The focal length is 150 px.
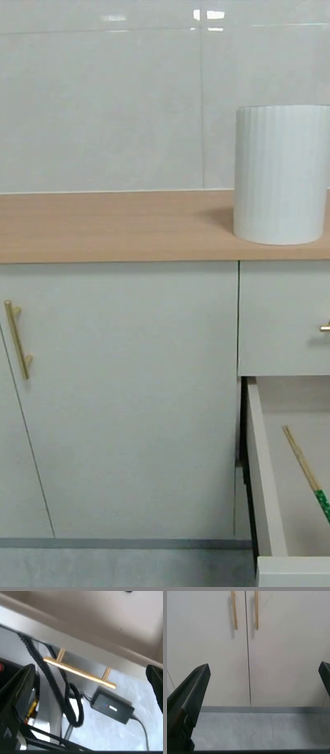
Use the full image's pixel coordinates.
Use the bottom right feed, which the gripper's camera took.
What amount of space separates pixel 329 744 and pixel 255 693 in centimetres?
49.8

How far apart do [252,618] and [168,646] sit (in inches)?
15.33

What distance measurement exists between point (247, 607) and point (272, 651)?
0.700ft

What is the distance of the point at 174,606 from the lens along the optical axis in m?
0.563

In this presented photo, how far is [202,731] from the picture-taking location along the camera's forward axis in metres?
0.892

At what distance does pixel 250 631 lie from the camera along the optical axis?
0.608 metres

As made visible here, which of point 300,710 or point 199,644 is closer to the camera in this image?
point 199,644

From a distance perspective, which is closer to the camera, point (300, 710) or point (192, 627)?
point (192, 627)

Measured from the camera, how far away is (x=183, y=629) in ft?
2.011

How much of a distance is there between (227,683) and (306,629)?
1.475ft

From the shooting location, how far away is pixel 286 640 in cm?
62.3

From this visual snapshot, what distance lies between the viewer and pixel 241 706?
2.865ft

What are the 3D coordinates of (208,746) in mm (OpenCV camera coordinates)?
(-222, 414, 817)

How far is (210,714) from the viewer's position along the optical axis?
38.19 inches

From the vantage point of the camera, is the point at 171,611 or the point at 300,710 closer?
the point at 171,611

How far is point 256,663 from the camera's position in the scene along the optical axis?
2.281ft

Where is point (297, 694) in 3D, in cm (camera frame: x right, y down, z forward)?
(27.1, 12.1, 80.4)
